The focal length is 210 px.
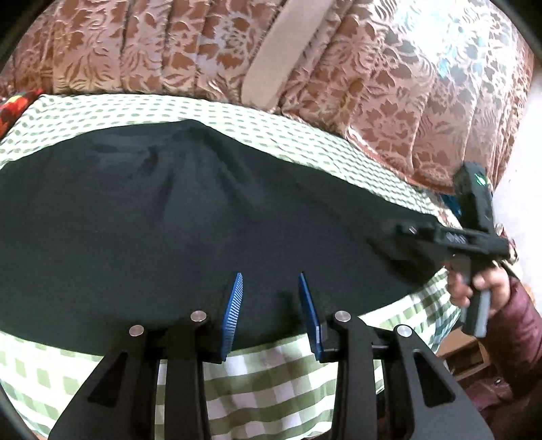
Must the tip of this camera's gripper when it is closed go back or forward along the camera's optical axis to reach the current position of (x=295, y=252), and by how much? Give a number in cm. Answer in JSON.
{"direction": "forward", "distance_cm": 6.2}

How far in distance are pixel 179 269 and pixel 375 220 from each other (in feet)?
0.89

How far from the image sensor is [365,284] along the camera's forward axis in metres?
0.20

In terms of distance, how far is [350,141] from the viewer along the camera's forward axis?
0.56 meters

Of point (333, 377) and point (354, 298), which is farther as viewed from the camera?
point (354, 298)

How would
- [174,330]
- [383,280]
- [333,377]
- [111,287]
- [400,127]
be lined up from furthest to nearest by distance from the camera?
[400,127] > [383,280] > [333,377] > [111,287] > [174,330]

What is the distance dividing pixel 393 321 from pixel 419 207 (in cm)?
47.9

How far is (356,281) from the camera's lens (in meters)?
0.20

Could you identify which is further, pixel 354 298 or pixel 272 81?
pixel 272 81

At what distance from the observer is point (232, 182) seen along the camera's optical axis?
217 millimetres

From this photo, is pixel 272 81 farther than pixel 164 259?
Yes

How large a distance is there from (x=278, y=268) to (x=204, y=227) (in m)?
0.07

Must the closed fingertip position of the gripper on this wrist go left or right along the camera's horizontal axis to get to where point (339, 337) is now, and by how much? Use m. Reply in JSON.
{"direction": "right", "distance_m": 0.025}

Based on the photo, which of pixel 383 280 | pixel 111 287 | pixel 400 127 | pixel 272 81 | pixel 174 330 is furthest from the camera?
pixel 400 127

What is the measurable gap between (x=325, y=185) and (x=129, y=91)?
1.553 ft

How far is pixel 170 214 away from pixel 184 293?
0.230 ft

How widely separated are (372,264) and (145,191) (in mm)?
253

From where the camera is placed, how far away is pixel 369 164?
0.53 meters

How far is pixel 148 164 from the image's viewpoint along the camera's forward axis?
7.22 inches

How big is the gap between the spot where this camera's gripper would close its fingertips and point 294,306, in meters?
0.04

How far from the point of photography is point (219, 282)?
145mm

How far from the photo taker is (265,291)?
0.505 ft

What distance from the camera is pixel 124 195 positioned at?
153 mm

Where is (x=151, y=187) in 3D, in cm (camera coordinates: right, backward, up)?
(-11.1, -17.0, 3.6)

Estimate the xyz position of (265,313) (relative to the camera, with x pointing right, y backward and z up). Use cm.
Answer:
(-0.5, -14.2, -6.3)

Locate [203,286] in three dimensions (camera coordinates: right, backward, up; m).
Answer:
(-0.048, -0.138, -0.042)

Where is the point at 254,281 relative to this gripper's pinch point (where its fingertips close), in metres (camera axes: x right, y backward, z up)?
(-0.013, -0.026, -0.008)
